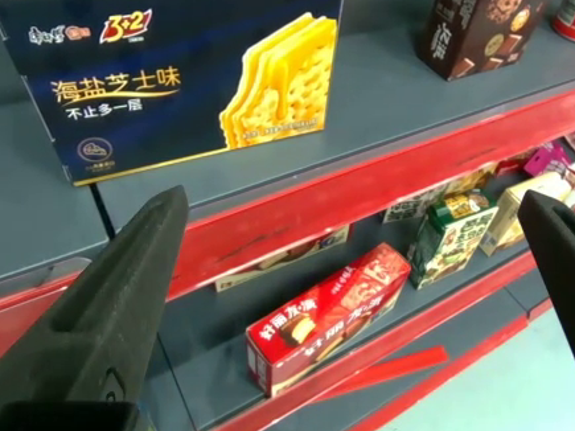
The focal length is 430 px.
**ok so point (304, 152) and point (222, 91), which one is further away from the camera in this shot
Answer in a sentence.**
Comparing how far point (304, 152) and point (222, 91) are from the camera, the farther is point (304, 152).

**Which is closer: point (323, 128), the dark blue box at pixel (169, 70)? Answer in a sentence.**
Looking at point (323, 128) and the dark blue box at pixel (169, 70), the camera sits closer to the dark blue box at pixel (169, 70).

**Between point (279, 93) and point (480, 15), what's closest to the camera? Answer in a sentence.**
Between point (279, 93) and point (480, 15), the lens is nearest to point (279, 93).

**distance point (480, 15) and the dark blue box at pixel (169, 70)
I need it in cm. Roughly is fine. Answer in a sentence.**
The direct distance between point (480, 15) and the dark blue box at pixel (169, 70) works out to 23 cm.

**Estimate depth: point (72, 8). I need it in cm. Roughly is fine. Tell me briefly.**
Along the camera's viewing axis, point (72, 8) is 19 cm out.

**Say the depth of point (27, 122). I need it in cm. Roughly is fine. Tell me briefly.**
In camera coordinates, point (27, 122) has a depth of 29 cm.

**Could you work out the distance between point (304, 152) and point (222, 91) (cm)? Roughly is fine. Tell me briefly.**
The straight-line distance between point (304, 152) and point (222, 91) is 7 cm.

